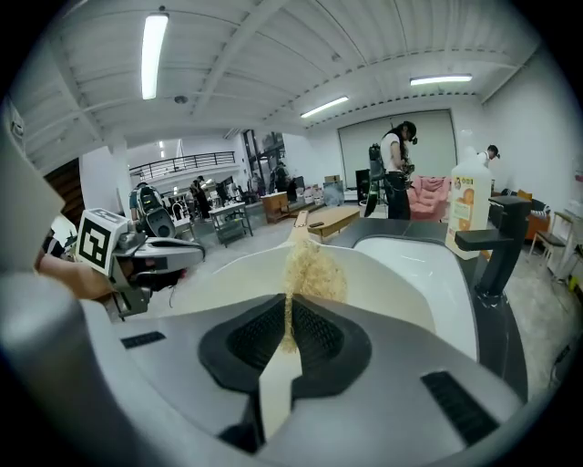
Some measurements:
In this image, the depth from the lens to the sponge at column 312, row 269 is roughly 118 millimetres.
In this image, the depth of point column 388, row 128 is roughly 2955 millimetres.
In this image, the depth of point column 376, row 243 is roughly 414 millimetres.
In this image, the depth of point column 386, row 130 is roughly 3023 millimetres.
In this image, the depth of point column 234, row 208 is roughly 2764 millimetres.
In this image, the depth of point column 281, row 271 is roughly 271 millimetres.
